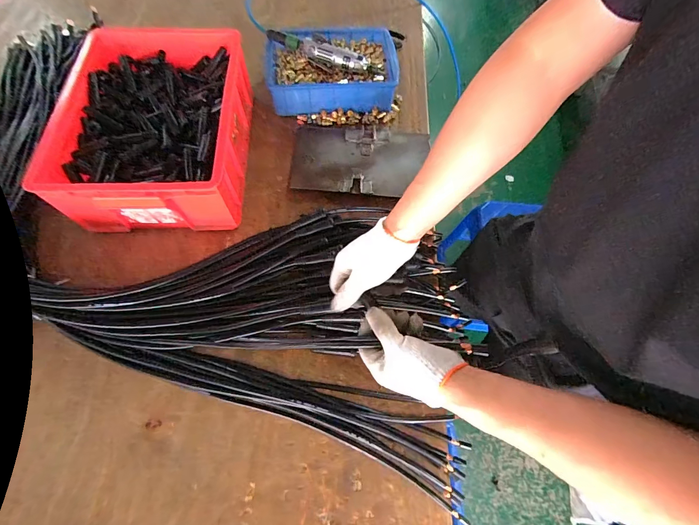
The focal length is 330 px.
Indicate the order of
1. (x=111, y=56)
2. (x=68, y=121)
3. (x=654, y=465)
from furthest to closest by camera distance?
1. (x=111, y=56)
2. (x=68, y=121)
3. (x=654, y=465)

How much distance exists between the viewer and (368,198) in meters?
0.685

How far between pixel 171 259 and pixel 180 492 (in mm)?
381

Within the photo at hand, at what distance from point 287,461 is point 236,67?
770 millimetres

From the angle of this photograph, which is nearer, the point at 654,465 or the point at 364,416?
the point at 654,465

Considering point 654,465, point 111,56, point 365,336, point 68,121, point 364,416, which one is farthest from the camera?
point 111,56

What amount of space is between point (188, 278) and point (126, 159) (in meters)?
0.239

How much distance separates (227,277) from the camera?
596 mm

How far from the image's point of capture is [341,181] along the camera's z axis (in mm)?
694

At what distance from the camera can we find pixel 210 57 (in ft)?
2.421

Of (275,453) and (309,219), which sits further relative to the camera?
(309,219)

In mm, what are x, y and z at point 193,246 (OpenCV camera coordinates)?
(-302, -32, 645)

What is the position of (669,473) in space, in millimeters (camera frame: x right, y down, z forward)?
(251, 166, 262)

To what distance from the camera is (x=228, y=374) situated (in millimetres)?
530

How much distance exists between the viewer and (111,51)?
2.247 feet

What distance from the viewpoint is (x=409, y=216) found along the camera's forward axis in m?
0.406

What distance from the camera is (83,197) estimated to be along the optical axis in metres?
0.538

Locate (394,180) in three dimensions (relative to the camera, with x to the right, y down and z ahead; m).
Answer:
(0.095, -0.174, 0.704)

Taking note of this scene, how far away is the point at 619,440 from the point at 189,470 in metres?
0.531

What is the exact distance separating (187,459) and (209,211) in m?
0.401

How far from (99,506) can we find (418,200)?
0.603 meters

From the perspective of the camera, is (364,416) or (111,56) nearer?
(364,416)

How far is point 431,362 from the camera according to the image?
1.254 feet
